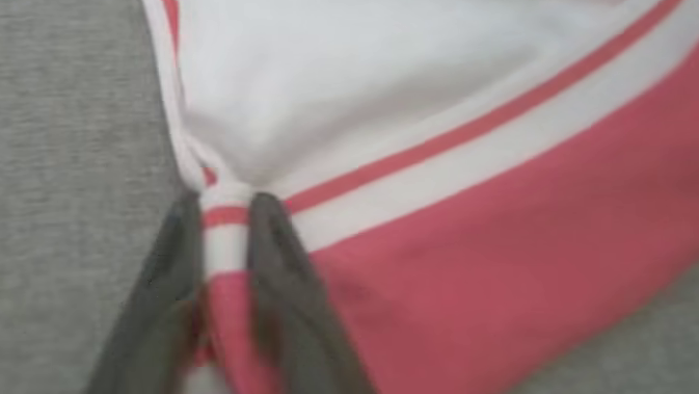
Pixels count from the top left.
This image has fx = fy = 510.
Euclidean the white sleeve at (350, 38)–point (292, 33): 1.3 cm
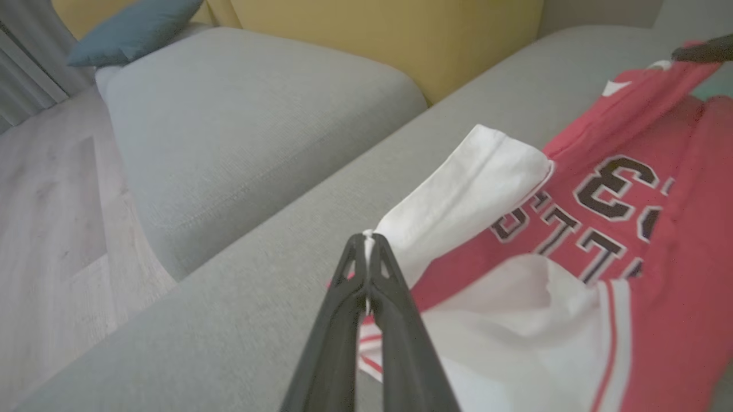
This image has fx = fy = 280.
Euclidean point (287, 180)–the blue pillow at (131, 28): 123.3 cm
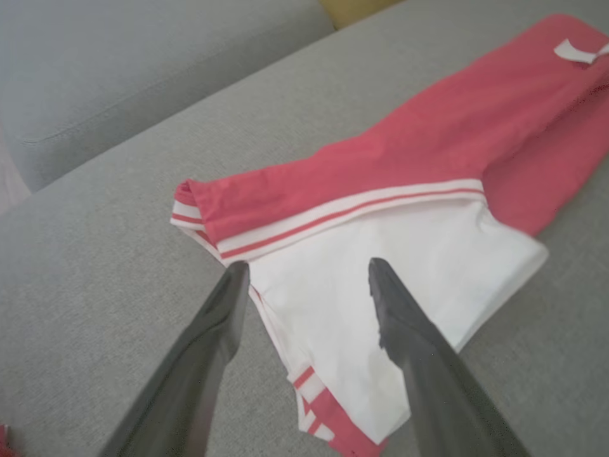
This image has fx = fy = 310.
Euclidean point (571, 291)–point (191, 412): 21.6 cm
